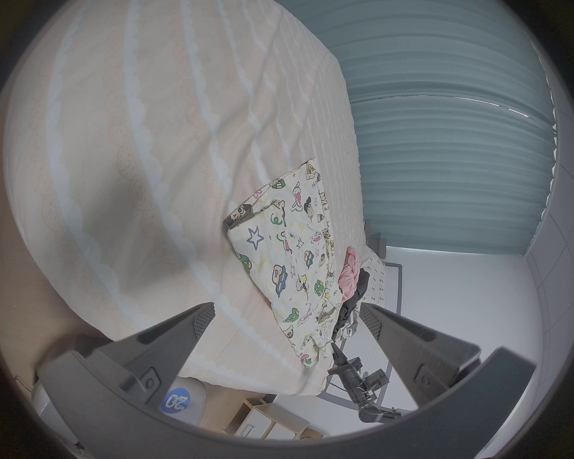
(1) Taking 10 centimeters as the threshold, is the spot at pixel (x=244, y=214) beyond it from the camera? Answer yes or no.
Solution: Yes
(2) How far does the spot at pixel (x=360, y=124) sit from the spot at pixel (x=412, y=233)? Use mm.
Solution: 1358 millimeters
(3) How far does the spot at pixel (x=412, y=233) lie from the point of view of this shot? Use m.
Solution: 1.534 meters
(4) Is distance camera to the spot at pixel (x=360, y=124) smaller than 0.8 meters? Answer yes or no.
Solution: No
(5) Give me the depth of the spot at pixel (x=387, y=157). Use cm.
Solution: 118.0 centimeters
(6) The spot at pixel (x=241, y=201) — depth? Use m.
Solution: 0.198 meters
